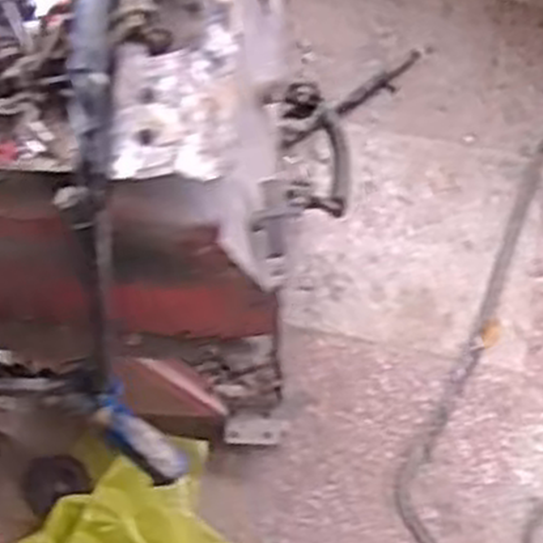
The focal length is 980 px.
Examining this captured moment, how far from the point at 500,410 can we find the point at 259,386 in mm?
421

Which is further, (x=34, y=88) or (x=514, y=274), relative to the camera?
(x=514, y=274)

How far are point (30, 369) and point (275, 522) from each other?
454 mm

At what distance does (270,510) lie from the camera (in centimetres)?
153.0

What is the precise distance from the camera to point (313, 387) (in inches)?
63.28

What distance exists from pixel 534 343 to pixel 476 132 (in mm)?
387

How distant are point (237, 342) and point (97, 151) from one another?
351 millimetres

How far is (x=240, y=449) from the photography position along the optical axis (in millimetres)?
1546

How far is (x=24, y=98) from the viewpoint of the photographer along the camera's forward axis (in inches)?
29.04

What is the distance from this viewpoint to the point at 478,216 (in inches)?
68.12

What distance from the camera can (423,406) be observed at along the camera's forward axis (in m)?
1.610

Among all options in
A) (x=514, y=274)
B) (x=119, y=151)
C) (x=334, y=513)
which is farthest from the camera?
(x=514, y=274)

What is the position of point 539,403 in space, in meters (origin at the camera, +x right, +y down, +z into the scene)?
(0.425, 0.214, 1.643)

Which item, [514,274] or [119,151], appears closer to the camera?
[119,151]

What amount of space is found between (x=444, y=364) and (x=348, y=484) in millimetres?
254

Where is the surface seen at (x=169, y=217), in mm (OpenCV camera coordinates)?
(-77, -40, 735)

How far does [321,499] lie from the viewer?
1543 millimetres

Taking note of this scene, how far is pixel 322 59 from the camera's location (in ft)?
5.901

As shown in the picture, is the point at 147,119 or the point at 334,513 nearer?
the point at 147,119

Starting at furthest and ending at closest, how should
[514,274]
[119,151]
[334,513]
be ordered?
1. [514,274]
2. [334,513]
3. [119,151]

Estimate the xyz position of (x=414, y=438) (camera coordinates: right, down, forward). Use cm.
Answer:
(22.3, 26.7, 159.2)

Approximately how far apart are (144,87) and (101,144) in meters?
0.066

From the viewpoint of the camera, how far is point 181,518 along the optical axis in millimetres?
1396
